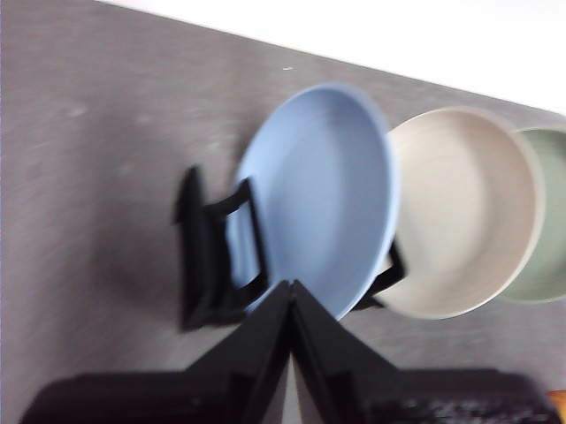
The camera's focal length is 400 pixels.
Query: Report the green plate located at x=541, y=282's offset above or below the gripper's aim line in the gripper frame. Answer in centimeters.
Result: The up/down offset of the green plate located at x=541, y=282 from the tool axis, in gripper coordinates, is 15.2 cm down.
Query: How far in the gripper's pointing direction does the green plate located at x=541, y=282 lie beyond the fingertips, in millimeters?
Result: Around 277 mm to go.
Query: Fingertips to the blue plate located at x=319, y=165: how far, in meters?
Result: About 0.238 m from the blue plate located at x=319, y=165.
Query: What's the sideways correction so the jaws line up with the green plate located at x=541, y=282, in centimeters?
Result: About 27.1 cm right, I think.
